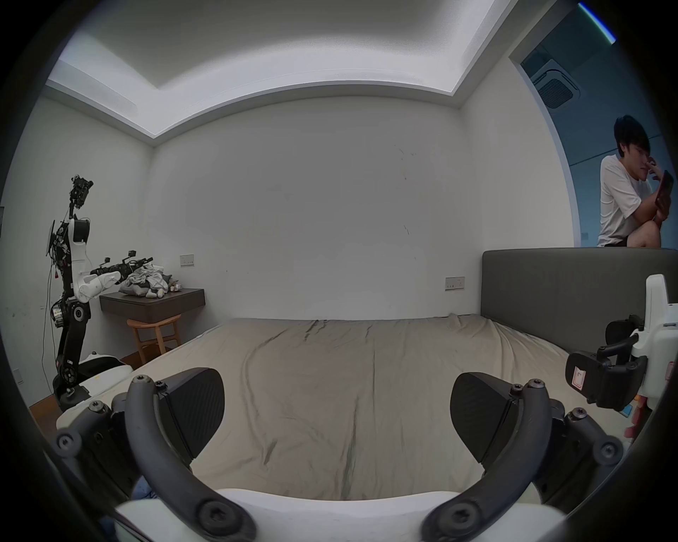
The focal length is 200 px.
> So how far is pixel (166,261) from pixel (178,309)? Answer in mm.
The direct distance between pixel (166,261) and pixel (178,309) works out to 666mm.
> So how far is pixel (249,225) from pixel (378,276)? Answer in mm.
The direct distance between pixel (249,225) and pixel (378,276) works out to 1010mm.
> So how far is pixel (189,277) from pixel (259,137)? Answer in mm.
The direct distance between pixel (189,277) and pixel (259,137) works out to 1316mm.
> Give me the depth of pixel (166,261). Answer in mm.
From the viewpoint of this photo, pixel (166,261) is 1413mm away.
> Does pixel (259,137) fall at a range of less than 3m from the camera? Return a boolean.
true
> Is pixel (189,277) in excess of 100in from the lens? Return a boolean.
false
